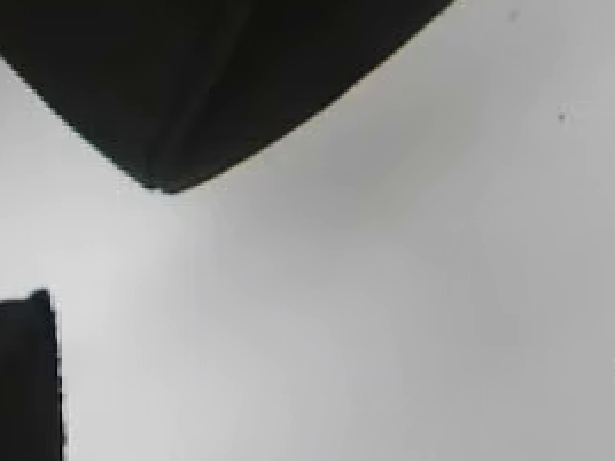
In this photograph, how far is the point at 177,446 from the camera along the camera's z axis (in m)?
0.398

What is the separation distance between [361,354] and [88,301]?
0.096 m

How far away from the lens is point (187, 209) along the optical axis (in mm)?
394

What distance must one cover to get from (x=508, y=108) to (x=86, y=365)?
0.564ft

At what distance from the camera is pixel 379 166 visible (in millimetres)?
394

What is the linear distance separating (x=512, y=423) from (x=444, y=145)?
10.0 cm

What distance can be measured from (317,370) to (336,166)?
0.235ft

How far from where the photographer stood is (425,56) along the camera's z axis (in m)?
0.392

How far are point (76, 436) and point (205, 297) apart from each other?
64mm

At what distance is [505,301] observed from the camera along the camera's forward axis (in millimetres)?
396

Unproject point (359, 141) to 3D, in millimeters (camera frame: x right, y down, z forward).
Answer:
(18, -31, 393)

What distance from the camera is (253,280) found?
396 mm

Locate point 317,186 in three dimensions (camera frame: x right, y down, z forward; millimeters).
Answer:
(4, -15, 394)

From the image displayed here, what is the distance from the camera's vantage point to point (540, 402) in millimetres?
397

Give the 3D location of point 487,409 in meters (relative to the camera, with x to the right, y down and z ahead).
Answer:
(0.063, 0.063, 0.397)

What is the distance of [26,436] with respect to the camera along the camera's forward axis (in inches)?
4.35

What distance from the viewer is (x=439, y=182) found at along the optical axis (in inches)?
15.51
